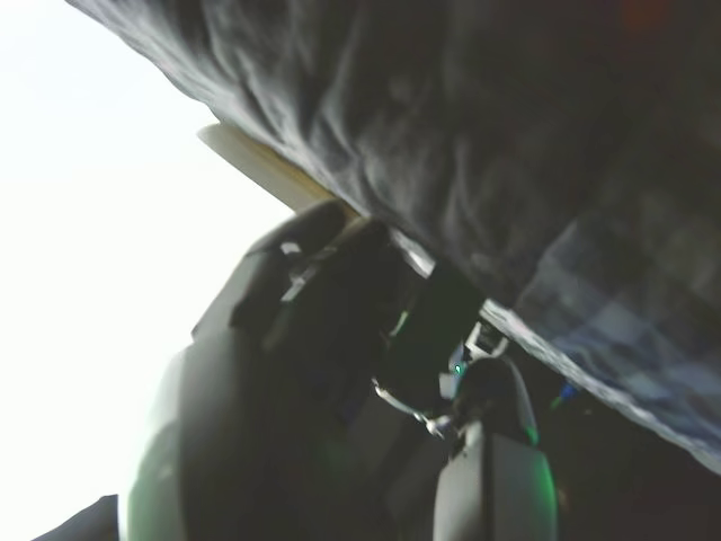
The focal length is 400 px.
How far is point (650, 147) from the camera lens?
0.232ft

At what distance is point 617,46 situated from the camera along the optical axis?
0.233ft

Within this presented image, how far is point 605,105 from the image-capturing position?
0.237ft

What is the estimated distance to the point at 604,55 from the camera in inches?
2.81

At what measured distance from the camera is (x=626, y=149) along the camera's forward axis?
0.237ft

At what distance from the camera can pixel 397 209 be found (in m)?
0.112

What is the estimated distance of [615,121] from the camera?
0.237ft

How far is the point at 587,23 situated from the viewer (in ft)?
0.232

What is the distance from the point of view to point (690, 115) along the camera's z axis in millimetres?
69
